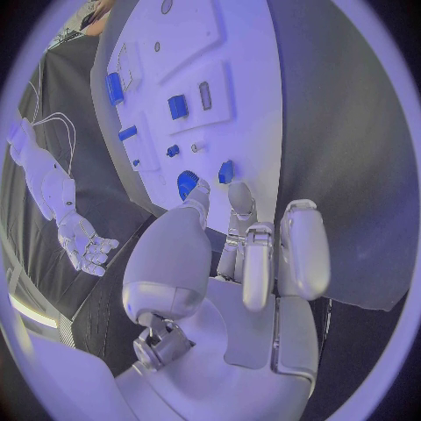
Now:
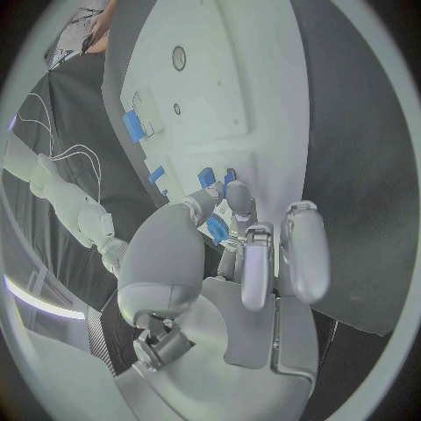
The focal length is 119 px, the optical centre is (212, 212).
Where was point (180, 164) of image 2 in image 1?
[153, 115]
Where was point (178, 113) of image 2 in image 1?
[157, 50]
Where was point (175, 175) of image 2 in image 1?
[148, 134]
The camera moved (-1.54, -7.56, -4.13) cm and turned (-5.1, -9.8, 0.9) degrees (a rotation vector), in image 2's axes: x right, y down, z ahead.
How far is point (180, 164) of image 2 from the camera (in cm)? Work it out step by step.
Match in image 1: (153, 115)
Lens distortion: too large to triangulate
Depth by eye ≈ 20.9 cm
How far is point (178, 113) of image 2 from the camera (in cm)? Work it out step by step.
Match in image 1: (157, 50)
Lens distortion: too large to triangulate
Depth by eye ≈ 12.6 cm
